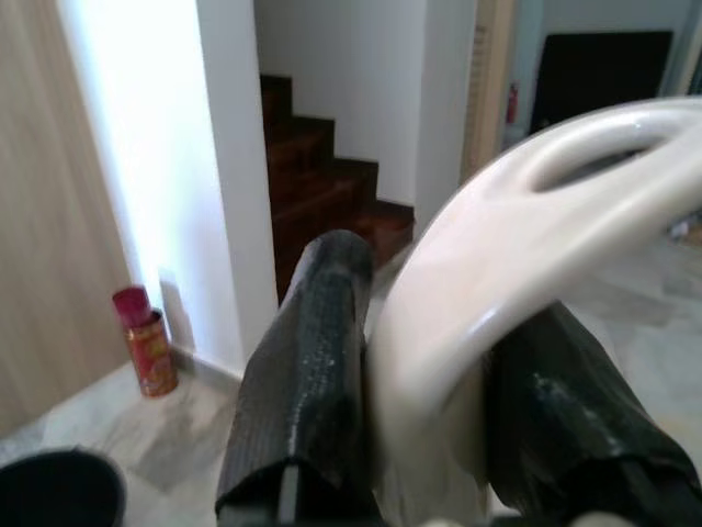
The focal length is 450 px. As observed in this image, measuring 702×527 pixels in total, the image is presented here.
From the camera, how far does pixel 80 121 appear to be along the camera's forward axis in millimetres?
1104

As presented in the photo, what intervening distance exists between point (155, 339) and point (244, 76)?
2.326 ft

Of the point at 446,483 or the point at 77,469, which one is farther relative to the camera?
the point at 77,469

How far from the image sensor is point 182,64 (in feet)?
2.910

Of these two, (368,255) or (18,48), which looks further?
(18,48)

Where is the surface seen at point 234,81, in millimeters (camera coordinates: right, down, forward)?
(-244, -377, 920)

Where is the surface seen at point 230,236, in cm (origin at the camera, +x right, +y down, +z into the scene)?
(-27.3, -5.8, 100.9)

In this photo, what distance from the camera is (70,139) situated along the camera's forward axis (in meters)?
1.094

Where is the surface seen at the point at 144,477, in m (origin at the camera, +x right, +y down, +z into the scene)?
(-0.473, 0.491, 1.009)

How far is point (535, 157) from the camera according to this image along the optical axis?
0.214ft

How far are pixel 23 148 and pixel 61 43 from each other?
10.49 inches

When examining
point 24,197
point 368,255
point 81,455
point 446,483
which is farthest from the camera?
point 24,197

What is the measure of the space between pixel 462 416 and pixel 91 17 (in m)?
1.219

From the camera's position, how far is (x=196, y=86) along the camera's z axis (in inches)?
34.95

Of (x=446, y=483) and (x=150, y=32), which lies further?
(x=150, y=32)

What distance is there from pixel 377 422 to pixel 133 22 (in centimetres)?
110.0

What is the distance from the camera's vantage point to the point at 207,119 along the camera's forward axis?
2.961 feet

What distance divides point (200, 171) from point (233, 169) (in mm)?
73

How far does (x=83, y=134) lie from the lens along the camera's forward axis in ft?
3.661

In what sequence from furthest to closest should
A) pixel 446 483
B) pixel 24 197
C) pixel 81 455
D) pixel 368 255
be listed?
pixel 24 197, pixel 81 455, pixel 368 255, pixel 446 483

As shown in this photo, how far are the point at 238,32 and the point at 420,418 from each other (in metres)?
1.004

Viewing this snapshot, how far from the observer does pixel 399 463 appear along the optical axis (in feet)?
0.203

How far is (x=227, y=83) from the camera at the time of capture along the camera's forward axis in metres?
0.906
